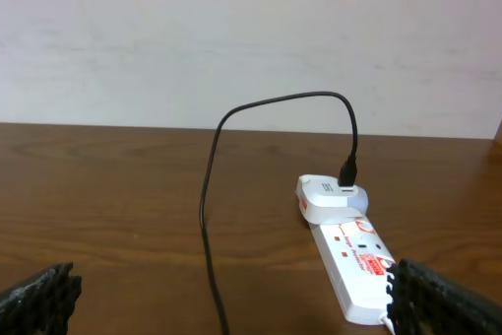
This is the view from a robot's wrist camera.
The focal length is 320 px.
**How far should you strafe to line up with the charger at column 331, row 199 in cm?**
Right: 11.0 centimetres

**How far sideways must you move the gripper to be aligned with the socket at column 357, row 266 in cm?**
Right: 12.2 centimetres

**Give the along-axis distance from the fingertip plane to the socket at column 357, row 266. (Unit: cm)**
Roughly 16.4 centimetres

**Would the gripper still be short of the charger at column 331, row 199 after advancing 40 centimetres in the direction it points?**
No

